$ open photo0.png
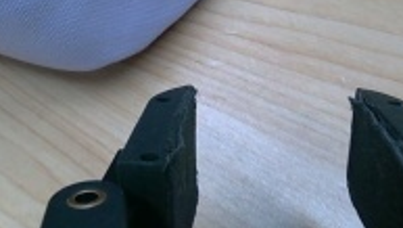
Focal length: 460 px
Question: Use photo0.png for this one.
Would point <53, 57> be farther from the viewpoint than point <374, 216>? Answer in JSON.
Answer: {"result": true}

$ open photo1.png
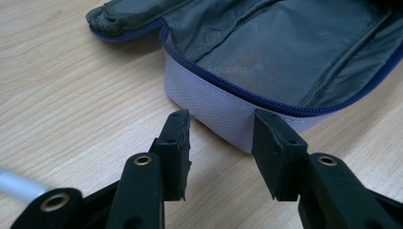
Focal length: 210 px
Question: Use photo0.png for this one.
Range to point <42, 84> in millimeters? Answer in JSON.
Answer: {"result_mm": 153}

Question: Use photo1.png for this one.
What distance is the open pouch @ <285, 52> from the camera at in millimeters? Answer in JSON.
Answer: {"result_mm": 180}

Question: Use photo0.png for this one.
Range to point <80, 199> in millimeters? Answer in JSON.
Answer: {"result_mm": 70}

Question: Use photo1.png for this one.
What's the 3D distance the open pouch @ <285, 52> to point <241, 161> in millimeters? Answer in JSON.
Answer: {"result_mm": 108}

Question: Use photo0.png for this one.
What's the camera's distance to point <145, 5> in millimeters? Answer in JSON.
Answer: {"result_mm": 136}

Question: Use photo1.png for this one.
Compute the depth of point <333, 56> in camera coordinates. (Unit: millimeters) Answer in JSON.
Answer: {"result_mm": 178}

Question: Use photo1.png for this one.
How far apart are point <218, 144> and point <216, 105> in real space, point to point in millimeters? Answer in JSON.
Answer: {"result_mm": 42}

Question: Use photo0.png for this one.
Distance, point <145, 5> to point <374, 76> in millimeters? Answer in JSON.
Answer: {"result_mm": 78}

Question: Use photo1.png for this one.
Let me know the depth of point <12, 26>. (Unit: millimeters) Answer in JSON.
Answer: {"result_mm": 205}

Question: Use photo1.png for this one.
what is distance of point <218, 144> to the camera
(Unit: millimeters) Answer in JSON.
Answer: {"result_mm": 138}

